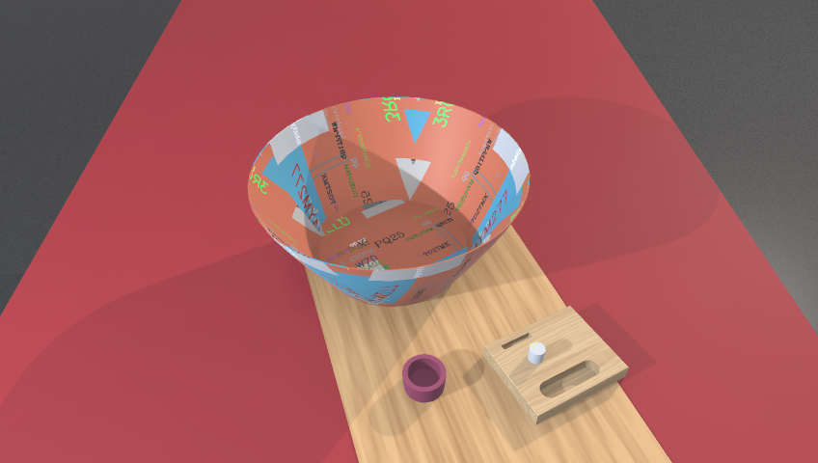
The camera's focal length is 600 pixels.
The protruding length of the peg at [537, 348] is 12 mm.
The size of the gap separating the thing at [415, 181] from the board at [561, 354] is 59 mm.
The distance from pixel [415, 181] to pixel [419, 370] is 216 mm.
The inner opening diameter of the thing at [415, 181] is 235 mm.
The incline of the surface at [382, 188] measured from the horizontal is 61 degrees.
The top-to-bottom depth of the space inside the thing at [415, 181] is 94 mm.
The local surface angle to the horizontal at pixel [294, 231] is 62 degrees.
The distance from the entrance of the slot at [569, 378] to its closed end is 10 mm.
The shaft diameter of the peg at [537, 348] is 12 mm.
